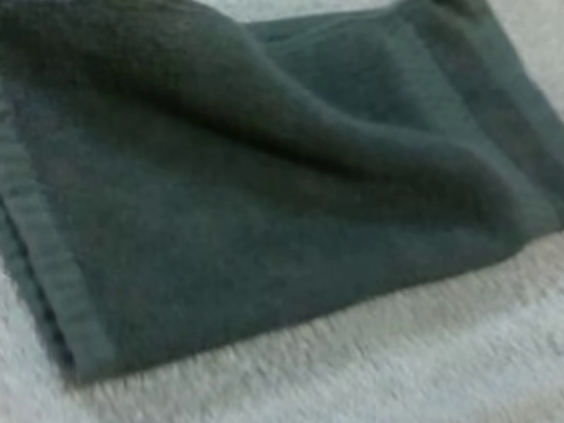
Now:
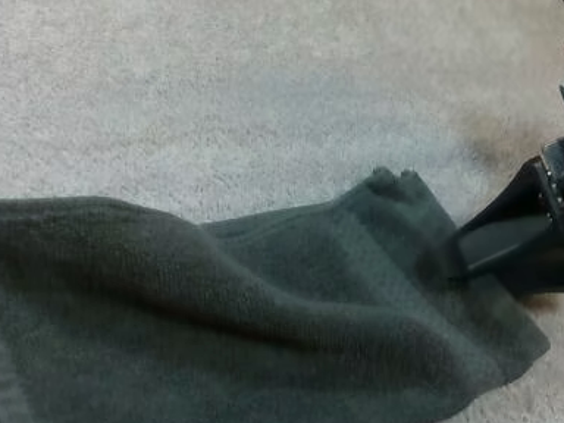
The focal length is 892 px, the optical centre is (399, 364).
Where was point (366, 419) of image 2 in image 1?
[411, 258]
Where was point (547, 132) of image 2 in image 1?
out of view
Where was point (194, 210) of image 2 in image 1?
[232, 7]
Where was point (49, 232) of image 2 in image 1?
[73, 19]
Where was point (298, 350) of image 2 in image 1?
[343, 176]
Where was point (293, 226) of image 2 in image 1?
[342, 34]
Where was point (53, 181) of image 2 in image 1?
out of view
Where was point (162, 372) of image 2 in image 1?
[195, 189]
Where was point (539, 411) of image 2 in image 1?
out of view
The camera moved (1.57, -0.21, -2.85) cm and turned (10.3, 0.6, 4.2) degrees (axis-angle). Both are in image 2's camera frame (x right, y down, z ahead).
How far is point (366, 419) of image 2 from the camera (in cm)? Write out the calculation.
In image 1: (411, 258)
Lens distortion: small
Without the rotation = (411, 258) rotated by (-10.3, -0.6, -4.2) degrees = (400, 419)
Shift in x = 400 - 366 = 34 px
Pixels from centre = 400 - 399 = 1 px
Depth = (focal length · move right - pixels from centre · move ahead) / shift = (892 · 1.57 - 1 · (-2.85)) / 34 = (1400.44 - (-2.85)) / 34 = 1403.29 / 34 = 41.3 cm
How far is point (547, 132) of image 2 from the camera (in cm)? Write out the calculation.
In image 1: out of view, so can't triangulate
Depth ≈ 62.1 cm
